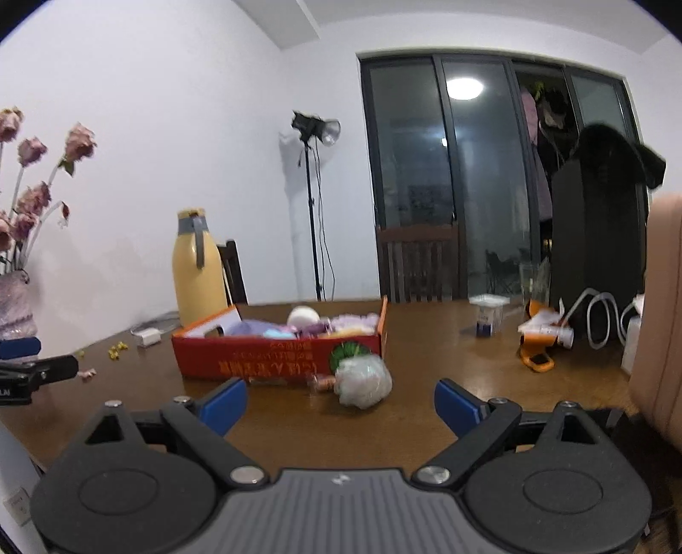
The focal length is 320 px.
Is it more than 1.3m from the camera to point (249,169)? Yep.
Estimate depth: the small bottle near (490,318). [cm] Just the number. 53.2
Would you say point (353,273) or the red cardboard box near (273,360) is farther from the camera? point (353,273)
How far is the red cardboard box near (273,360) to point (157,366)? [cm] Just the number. 27.1
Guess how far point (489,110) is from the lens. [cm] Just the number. 179.4
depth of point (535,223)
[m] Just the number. 1.879
